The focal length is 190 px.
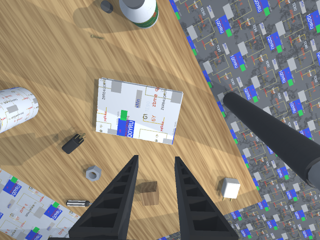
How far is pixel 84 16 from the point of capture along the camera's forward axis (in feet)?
1.196

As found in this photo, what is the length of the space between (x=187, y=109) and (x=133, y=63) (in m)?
0.151

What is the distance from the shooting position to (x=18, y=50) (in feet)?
1.284

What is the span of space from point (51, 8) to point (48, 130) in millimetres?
259

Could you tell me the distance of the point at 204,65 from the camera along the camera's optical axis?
103.7 cm

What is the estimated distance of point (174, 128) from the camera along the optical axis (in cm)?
41.4

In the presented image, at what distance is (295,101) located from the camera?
1.079 metres

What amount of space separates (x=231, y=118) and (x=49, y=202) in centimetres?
97.5

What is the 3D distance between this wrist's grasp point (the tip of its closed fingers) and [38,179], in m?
0.469

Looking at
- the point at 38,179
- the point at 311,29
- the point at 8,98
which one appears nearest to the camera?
the point at 8,98

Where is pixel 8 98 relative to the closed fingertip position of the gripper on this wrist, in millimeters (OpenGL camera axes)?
(-281, 77, -185)

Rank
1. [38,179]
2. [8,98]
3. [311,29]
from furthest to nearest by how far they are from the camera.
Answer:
1. [311,29]
2. [38,179]
3. [8,98]

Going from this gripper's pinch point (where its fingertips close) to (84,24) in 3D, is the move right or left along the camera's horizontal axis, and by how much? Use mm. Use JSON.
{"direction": "left", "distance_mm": 143}

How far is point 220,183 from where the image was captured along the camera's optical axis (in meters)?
0.476

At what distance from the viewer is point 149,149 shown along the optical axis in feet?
1.488

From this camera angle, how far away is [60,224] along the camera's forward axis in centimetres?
54.8

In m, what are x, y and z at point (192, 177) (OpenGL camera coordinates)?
(0.023, -0.041, -0.135)

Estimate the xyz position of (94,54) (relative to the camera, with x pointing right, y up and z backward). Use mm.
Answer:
(-132, 132, -387)

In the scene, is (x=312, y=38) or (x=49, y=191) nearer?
(x=49, y=191)

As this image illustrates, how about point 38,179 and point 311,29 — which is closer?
point 38,179

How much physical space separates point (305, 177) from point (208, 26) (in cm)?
81.6

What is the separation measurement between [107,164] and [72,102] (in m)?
0.172

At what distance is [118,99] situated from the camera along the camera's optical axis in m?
0.398

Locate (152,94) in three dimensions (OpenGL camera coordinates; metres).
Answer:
(-0.015, 0.053, -0.391)

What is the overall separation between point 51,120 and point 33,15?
21.4cm

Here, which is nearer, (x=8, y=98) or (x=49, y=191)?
(x=8, y=98)

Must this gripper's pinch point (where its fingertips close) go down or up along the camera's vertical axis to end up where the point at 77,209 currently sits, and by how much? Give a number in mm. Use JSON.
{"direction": "down", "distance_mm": 211}
